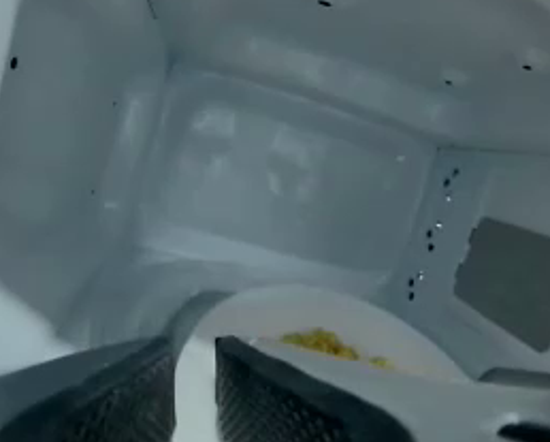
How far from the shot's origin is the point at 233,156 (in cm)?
28.8

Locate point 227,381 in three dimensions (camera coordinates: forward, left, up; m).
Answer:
(0.102, 0.014, -0.053)

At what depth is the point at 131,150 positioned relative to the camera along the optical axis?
0.234 metres

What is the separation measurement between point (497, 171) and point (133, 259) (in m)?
0.312

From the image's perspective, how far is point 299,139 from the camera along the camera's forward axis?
0.296m

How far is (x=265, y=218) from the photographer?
0.310 metres

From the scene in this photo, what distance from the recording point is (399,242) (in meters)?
0.349

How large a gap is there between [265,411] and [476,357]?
0.222m

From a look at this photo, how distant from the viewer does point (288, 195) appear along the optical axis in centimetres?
30.9

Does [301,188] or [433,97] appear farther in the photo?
[301,188]

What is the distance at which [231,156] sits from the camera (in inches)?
11.31

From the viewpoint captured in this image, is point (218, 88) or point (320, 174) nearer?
point (218, 88)

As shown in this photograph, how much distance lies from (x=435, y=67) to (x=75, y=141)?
0.218 meters

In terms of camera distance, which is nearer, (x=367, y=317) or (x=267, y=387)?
(x=267, y=387)

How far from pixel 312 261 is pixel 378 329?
0.167m

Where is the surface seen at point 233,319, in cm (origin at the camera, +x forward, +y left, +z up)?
(13.3, 1.6, -4.1)

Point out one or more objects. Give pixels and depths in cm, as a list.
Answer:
- white plate [252,325]: 13.7 cm

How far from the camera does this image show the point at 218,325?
128 mm
